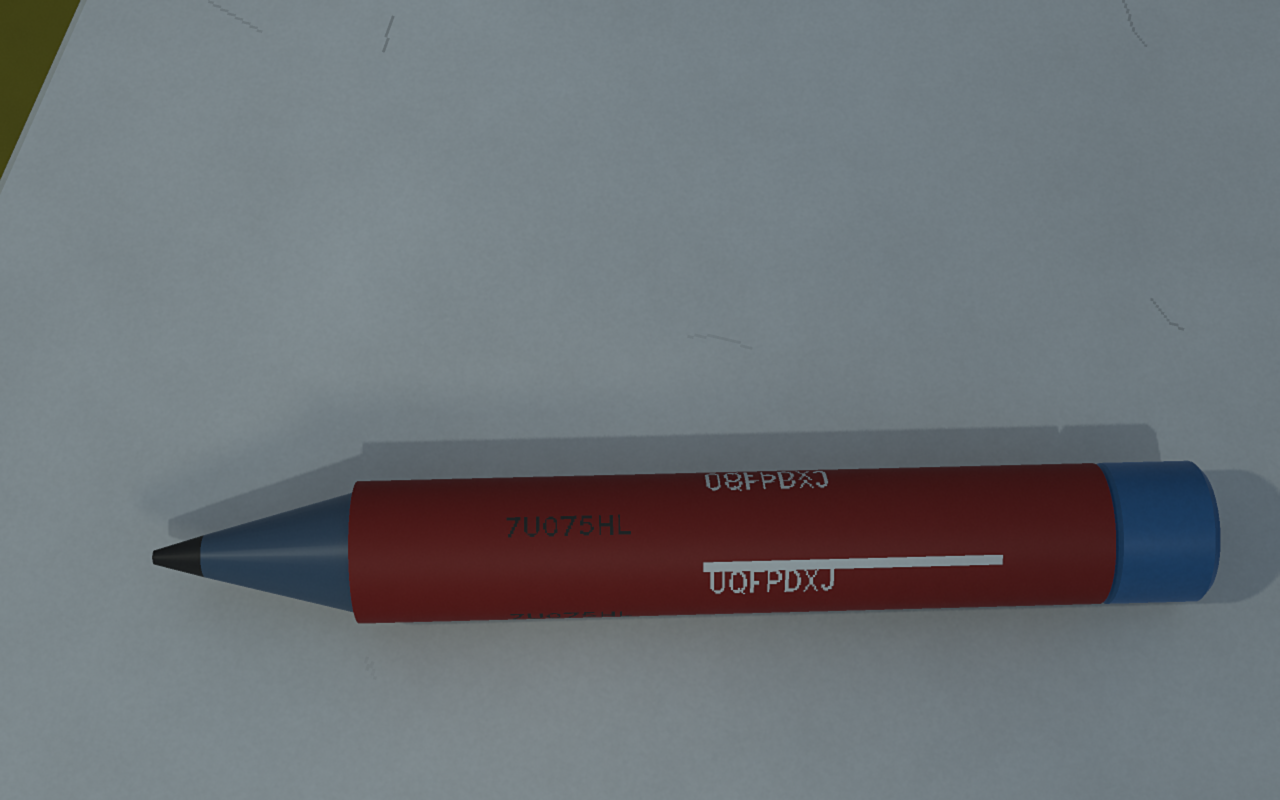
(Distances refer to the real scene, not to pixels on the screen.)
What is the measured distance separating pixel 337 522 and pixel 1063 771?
0.099m

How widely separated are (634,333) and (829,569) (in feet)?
0.161

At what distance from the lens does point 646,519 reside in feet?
0.702

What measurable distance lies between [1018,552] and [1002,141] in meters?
0.072

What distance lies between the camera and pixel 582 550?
0.213m

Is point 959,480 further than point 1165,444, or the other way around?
point 1165,444

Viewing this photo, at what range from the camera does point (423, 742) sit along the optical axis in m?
0.221

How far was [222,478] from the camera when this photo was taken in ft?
0.770

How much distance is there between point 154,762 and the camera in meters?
0.220

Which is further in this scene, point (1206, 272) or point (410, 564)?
point (1206, 272)

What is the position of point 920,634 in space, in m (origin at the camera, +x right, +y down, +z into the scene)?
(0.037, 0.031, 0.228)

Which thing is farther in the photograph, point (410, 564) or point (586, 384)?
point (586, 384)

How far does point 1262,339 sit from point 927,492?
0.063 meters

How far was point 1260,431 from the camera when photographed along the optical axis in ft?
0.785

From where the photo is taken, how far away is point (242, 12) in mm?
263

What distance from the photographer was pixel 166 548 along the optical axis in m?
0.220

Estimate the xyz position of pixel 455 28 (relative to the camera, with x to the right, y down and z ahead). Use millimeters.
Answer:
(-28, -57, 262)

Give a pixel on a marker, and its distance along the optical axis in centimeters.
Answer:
[732, 542], 21.3 centimeters
